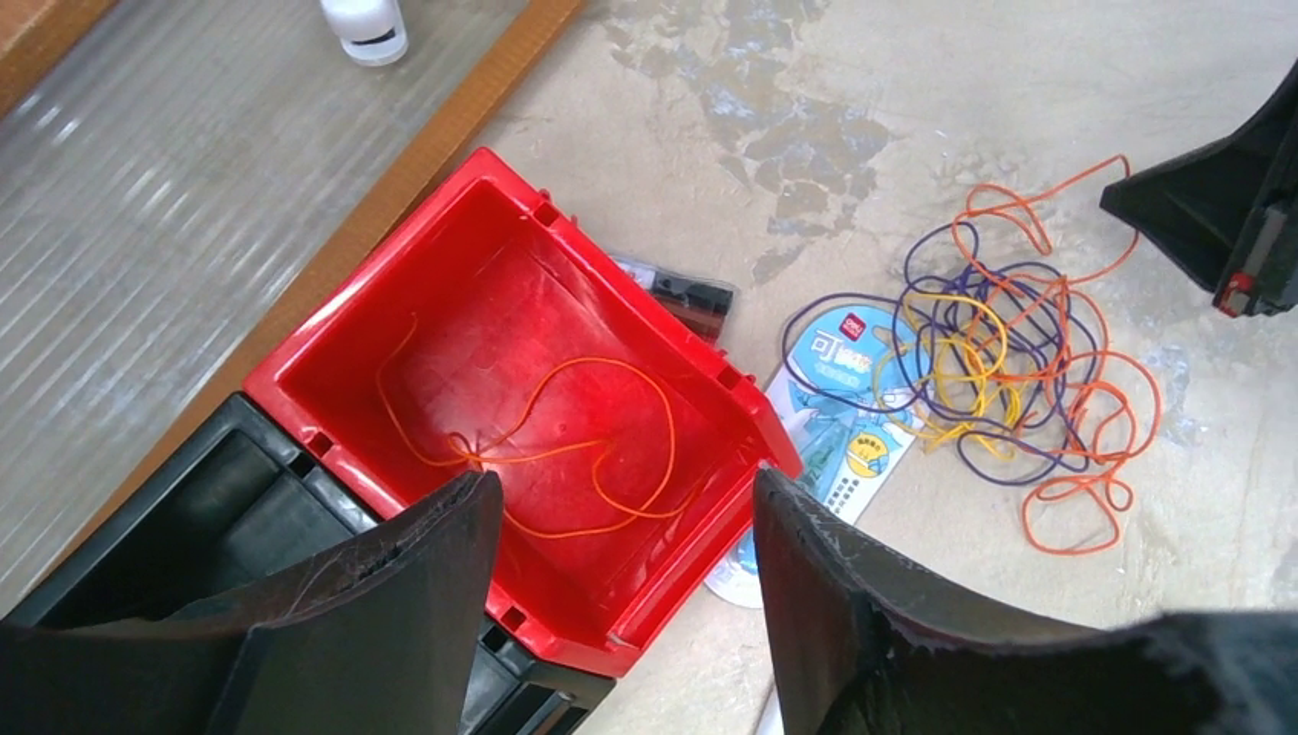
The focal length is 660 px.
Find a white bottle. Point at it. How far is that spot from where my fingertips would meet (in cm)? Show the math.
Where the fingertips would meet: at (624, 485), depth ≈ 14.8 cm
White bottle: at (371, 39), depth ≈ 29.1 cm
Ahead = object depth - fingertip depth = 29.1 - 14.8 = 14.3 cm
Right of the fingertips ≈ -12.1 cm
Down from the fingertips ≈ -17.4 cm
Straight-line distance = √(ahead² + right² + down²) = √(14.3² + (-12.1)² + (-17.4)²) = 25.6 cm
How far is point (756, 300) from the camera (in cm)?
34.2
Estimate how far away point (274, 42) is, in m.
0.32
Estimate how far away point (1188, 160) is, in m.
0.28
